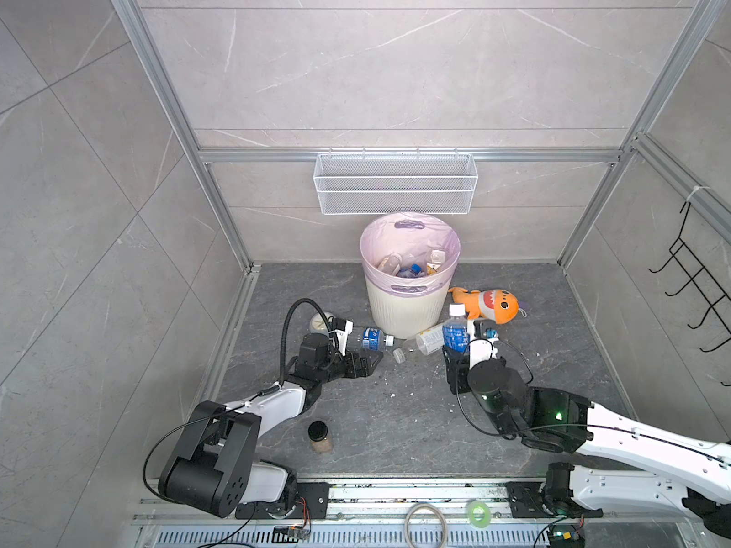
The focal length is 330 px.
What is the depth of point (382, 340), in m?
0.978
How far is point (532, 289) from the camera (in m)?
1.158
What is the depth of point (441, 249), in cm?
93.9
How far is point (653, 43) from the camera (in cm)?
75.2
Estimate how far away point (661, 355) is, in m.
0.843
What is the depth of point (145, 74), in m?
0.757
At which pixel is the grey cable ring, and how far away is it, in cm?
(424, 505), 73.1 cm
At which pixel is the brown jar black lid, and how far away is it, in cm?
(317, 430), 76.6 cm
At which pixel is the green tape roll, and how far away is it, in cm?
(484, 522), 72.1 cm
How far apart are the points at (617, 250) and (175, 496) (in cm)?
117.7
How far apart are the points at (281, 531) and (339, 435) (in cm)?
22.5
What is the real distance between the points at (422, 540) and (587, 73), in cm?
113.0
